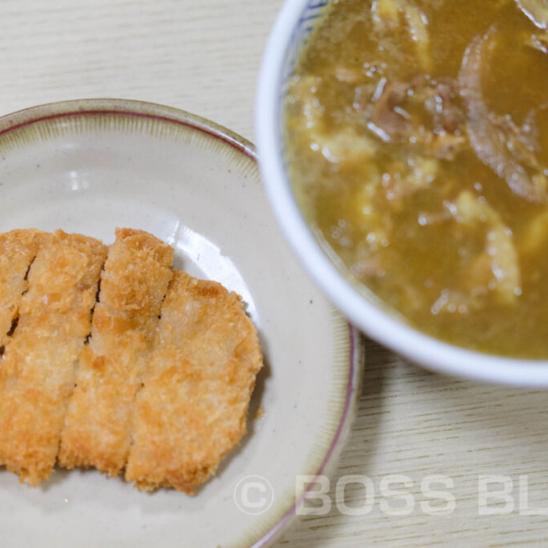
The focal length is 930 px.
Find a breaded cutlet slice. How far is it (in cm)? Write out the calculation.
Pixel: (42, 360)
Endpoints: (12, 471), (77, 236)
Size in the image = √((77 − 12)² + (471 − 236)²) = 244 px
True size ≈ 9.0 cm
Distance from the camera = focal length × true size / size in the image = 930 × 9.0 / 244 = 34.3 cm
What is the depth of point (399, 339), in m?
0.261
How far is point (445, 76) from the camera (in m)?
0.279
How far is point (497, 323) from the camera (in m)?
0.267
